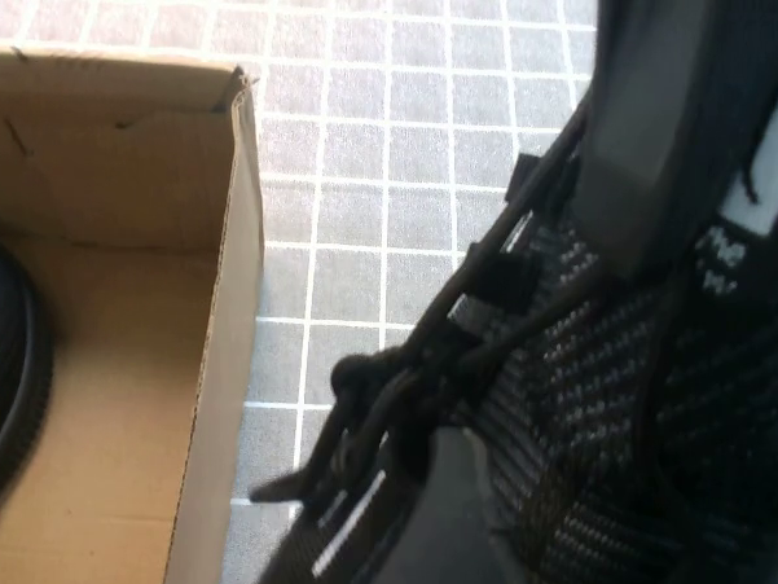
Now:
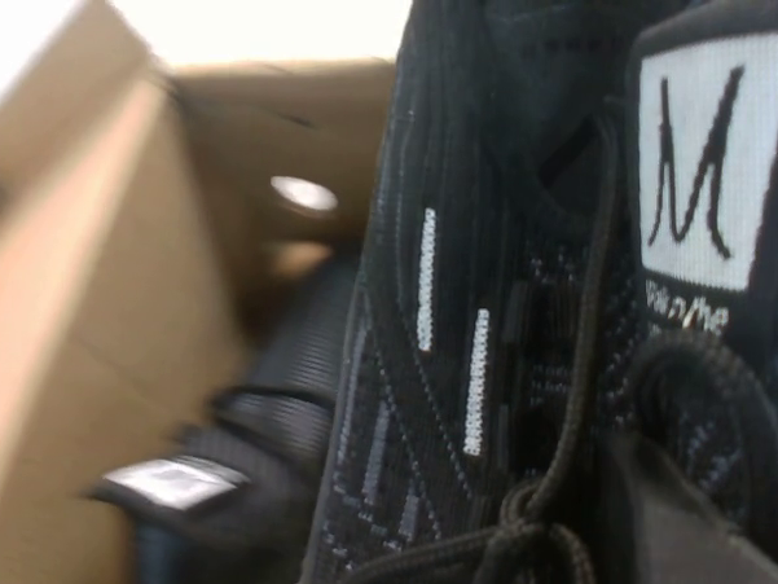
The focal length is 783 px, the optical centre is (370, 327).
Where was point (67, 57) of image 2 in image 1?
out of view
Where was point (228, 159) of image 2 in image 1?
out of view
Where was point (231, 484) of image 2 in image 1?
out of view
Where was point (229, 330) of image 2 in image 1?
out of view
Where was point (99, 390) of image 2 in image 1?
out of view
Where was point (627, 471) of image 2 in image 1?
on the gripper
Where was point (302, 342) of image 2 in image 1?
out of view
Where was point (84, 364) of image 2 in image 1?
out of view
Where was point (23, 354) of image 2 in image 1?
out of view
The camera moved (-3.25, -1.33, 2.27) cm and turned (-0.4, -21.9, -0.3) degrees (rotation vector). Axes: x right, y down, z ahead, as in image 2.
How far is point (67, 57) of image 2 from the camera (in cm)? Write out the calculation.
Match in image 1: out of view, so can't triangulate
Depth by eye ≈ 36.6 cm
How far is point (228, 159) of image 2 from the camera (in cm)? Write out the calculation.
Match in image 1: out of view, so can't triangulate
Depth by eye ≈ 38.6 cm
